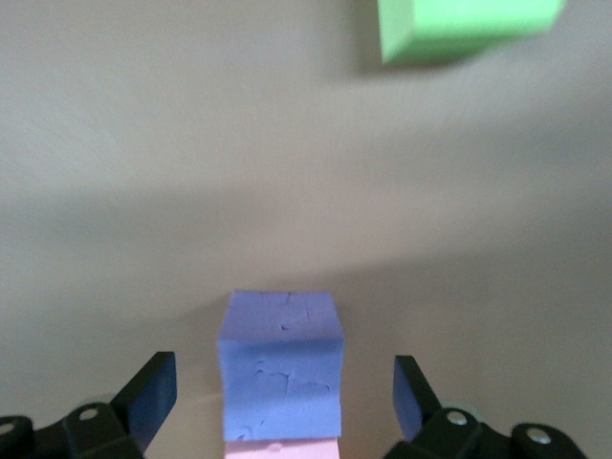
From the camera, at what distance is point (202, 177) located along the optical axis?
0.703 ft

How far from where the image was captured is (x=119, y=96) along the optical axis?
20.2 centimetres

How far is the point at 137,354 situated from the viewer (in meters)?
0.241

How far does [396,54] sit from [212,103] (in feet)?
0.333

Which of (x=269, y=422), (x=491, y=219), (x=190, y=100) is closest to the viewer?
(x=269, y=422)

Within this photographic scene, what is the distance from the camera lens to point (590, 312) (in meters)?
0.243

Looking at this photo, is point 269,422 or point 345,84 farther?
point 345,84

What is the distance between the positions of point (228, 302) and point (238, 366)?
0.212ft

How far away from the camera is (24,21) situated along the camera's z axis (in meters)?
0.191

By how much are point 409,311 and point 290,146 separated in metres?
0.128

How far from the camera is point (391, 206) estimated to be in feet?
0.728

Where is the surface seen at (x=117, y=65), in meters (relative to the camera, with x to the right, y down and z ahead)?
(-0.103, -0.091, 0.198)

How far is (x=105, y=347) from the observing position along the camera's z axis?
0.239 metres

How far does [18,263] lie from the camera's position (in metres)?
0.223

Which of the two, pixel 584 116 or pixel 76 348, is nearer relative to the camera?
pixel 584 116

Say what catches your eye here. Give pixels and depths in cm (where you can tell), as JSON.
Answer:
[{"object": "purple block", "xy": [280, 363], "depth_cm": 17.5}, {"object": "pink block", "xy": [283, 449]}]

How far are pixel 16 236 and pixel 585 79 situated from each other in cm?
34.2

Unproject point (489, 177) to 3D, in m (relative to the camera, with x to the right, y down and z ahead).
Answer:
(0.107, -0.033, 0.219)
